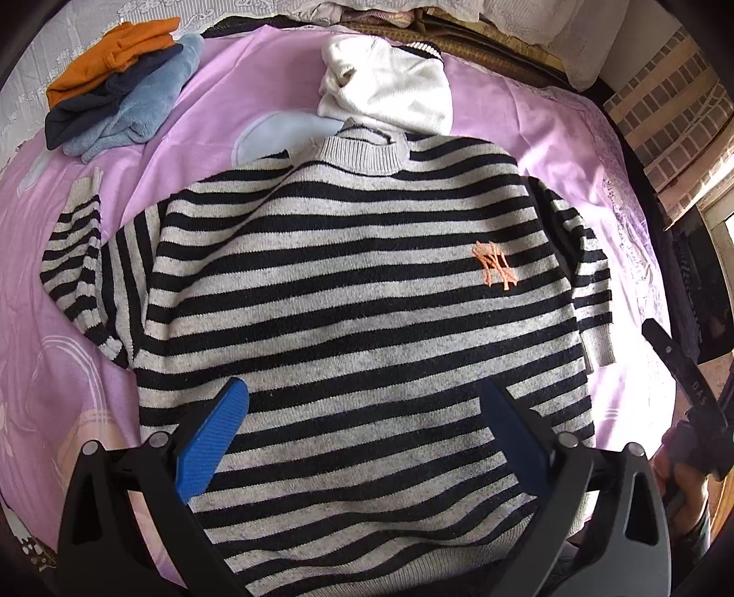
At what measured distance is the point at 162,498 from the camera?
0.134 ft

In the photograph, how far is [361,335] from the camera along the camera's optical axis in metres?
0.20

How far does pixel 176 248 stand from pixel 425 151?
0.28 m

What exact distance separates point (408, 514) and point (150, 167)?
41.3cm

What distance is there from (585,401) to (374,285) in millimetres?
250

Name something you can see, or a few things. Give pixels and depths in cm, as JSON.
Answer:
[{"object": "white garment", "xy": [390, 87], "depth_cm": 27.8}, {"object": "orange emblem", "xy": [494, 267], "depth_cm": 25.0}, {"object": "pink bed sheet", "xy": [551, 138], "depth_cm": 36.1}, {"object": "small black-and-grey striped sweater", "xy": [349, 285], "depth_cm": 21.5}]

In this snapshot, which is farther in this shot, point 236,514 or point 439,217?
point 439,217

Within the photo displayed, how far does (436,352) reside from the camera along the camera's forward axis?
0.661 feet

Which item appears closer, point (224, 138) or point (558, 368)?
point (558, 368)

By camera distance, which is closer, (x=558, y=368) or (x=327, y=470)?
(x=327, y=470)

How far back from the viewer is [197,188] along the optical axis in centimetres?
21.8

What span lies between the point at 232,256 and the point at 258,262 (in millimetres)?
21

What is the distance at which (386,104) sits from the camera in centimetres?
27.4

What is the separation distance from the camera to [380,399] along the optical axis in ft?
0.63

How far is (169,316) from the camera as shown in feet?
0.60

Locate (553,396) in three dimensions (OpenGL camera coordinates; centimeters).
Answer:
(18.2, -9.0, -21.4)

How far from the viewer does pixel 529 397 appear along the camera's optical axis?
8.39 inches

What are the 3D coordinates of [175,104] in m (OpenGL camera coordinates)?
(-0.281, 0.295, -0.271)
